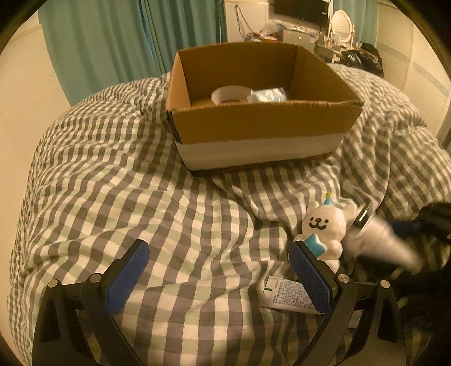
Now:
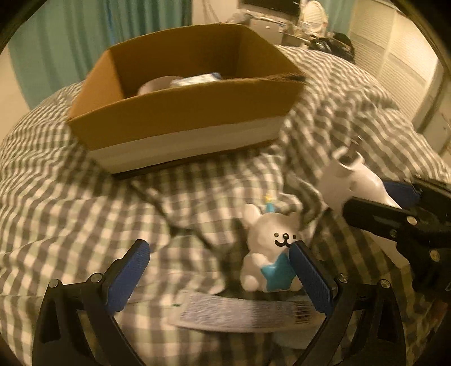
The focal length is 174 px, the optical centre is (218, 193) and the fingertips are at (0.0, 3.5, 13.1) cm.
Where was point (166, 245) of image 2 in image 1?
[253, 237]
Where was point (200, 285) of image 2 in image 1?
[286, 272]
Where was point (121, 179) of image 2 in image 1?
[198, 176]
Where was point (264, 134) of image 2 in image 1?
[325, 147]
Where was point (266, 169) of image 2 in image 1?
[328, 176]
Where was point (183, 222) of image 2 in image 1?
[270, 216]
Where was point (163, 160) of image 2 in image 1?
[244, 163]
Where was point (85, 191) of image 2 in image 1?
[169, 183]
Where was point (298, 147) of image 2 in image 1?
[351, 160]
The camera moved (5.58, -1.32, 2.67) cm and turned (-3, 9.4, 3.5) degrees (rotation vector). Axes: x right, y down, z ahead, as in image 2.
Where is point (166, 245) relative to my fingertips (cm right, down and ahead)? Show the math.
In image 1: (253, 237)
Lens distortion: too large to triangulate
Estimated depth ≈ 14.3 cm
Right of the camera ≈ -4.6 cm
Down from the camera ≈ 4.6 cm
Offset = (right, down, depth) - fingertips = (-4.6, 4.6, 14.3) - (0.0, 3.5, 13.1) = (-4.6, 1.1, 1.2) cm
Between the fingers? maybe
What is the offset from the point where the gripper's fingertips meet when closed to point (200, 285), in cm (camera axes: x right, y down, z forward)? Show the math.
In image 1: (286, 272)
Lens distortion: too large to triangulate
Estimated depth ≈ 12.1 cm
Right of the camera ≈ -1.4 cm
Down from the camera ≈ 7.2 cm
Offset = (right, down, depth) - fingertips = (-1.4, 7.2, 12.1) - (0.0, 3.5, 13.1) = (-1.4, 3.7, -1.0) cm
Between the fingers? no
